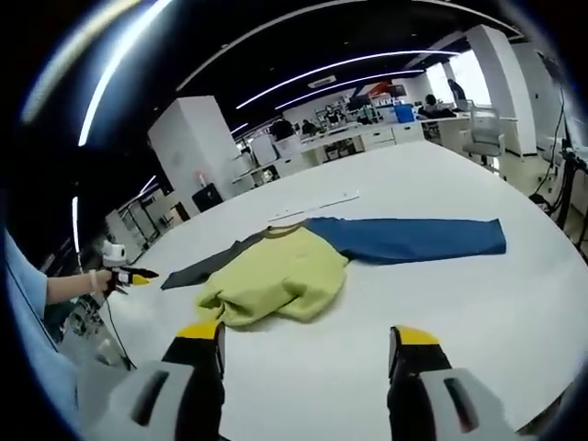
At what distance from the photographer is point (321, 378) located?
17.6 cm

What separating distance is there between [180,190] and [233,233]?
2.93m

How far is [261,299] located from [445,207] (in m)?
0.40

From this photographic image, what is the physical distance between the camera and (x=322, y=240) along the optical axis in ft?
1.33

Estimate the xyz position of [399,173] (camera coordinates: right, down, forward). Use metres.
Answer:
(0.316, -0.213, 0.572)

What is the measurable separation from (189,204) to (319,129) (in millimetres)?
3970

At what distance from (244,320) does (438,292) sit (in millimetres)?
284

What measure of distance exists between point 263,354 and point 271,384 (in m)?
0.05

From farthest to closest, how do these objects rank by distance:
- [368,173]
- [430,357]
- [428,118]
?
[428,118]
[368,173]
[430,357]

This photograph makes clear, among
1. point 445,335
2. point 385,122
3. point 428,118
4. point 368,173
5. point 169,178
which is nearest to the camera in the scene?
point 445,335

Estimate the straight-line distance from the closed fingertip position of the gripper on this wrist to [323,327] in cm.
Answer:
12.7

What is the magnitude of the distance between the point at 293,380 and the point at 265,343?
0.253ft

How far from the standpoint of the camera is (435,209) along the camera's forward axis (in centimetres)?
34.3

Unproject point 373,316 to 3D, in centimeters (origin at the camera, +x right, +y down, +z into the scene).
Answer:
(8.7, 10.1, 22.1)

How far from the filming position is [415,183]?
469mm

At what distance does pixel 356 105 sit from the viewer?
15.187 ft

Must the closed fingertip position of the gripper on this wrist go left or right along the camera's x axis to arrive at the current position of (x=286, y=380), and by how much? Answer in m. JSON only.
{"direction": "left", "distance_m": 0.034}

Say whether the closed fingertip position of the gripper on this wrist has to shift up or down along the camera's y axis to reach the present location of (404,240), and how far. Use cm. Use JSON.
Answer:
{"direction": "up", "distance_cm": 4.9}

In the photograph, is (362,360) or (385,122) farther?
(385,122)

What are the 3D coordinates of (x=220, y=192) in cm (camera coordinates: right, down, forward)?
(-126.5, -65.9, 265.1)

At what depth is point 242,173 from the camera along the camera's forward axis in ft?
8.53

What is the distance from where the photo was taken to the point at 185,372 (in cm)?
5.0

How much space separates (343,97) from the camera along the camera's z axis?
4991 millimetres

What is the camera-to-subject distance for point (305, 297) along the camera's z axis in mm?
265

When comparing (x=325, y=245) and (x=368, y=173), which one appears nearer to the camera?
(x=325, y=245)

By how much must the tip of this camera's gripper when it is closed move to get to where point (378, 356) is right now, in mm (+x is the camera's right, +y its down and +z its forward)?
(70, 77, 45)

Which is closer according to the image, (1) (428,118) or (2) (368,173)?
(2) (368,173)
